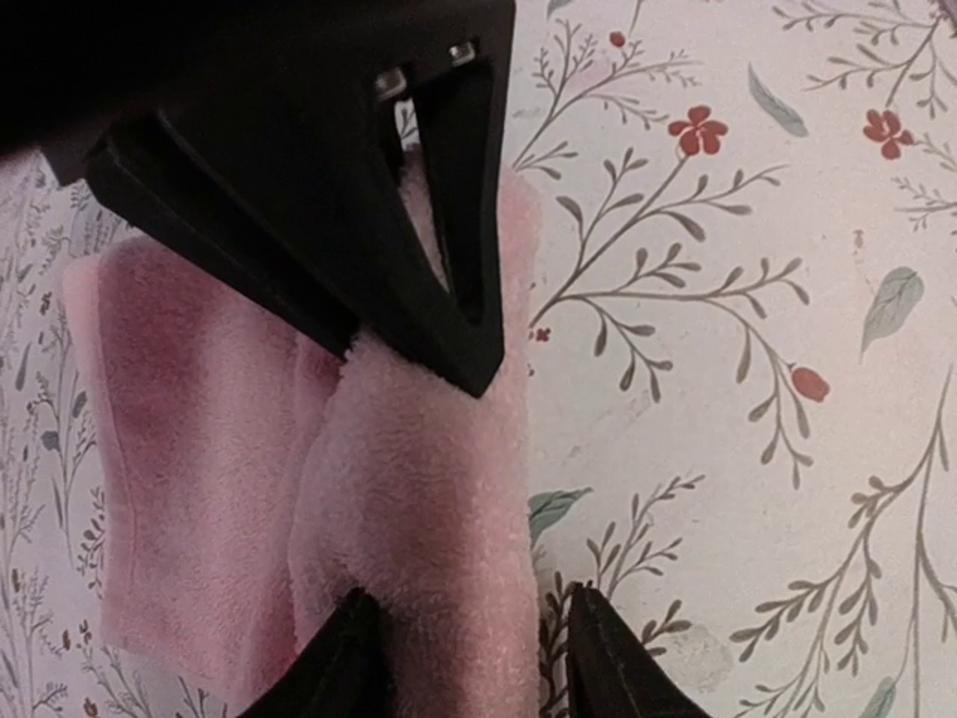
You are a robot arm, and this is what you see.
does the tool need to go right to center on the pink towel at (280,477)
No
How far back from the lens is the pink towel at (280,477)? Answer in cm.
Roughly 13.6cm from the viewpoint.
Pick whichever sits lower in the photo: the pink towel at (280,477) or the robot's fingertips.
In the photo, the robot's fingertips appear lower than the pink towel at (280,477).
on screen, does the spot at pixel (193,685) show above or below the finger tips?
The spot at pixel (193,685) appears below the finger tips in the image.
